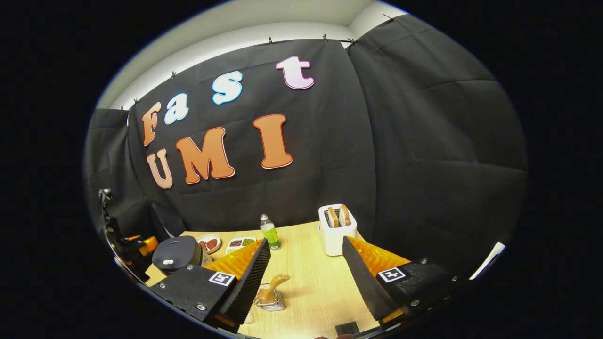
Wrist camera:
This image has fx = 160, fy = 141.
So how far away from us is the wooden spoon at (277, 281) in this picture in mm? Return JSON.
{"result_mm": 257}

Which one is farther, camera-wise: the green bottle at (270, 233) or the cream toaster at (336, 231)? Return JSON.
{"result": "green bottle"}

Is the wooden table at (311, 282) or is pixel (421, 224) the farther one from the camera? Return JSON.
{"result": "pixel (421, 224)"}

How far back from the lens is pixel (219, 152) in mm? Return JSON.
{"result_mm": 727}

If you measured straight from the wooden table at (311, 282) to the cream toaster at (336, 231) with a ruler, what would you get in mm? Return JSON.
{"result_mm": 232}

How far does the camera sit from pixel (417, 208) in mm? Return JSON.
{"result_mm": 550}

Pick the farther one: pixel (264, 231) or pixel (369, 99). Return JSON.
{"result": "pixel (369, 99)"}

